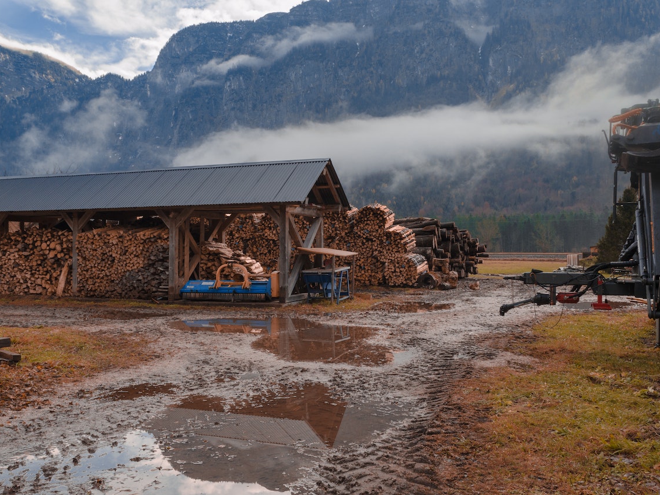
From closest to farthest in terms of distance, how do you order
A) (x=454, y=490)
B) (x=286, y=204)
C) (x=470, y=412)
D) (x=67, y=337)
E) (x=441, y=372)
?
(x=454, y=490) < (x=470, y=412) < (x=441, y=372) < (x=67, y=337) < (x=286, y=204)

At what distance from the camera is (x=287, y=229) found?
1621 centimetres

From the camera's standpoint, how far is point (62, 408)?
588 centimetres

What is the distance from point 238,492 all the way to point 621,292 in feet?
21.0

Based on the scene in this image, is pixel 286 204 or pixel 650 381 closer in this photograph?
pixel 650 381

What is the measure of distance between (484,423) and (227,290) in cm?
1217

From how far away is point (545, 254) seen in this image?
51.1m

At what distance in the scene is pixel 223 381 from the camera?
23.4 feet

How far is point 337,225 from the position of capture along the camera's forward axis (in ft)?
74.5

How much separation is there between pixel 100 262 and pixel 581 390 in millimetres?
16519

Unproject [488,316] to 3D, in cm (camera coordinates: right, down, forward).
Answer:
(399, 174, 1322)

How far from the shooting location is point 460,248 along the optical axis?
27826mm

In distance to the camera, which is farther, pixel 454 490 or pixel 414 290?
pixel 414 290

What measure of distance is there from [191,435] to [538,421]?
3.34 meters

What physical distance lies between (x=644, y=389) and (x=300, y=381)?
4167 millimetres

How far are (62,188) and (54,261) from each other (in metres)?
2.84

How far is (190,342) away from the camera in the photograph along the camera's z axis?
32.8 ft

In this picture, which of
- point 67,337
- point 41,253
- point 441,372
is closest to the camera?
point 441,372

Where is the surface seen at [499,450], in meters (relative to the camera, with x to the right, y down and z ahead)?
(1.45, 1.73, 4.48)

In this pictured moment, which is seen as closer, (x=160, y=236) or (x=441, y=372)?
(x=441, y=372)

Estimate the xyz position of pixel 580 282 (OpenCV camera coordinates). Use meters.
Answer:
(3.74, 0.52, 7.84)

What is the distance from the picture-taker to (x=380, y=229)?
22.0 metres

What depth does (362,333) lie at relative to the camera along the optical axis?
36.0 ft
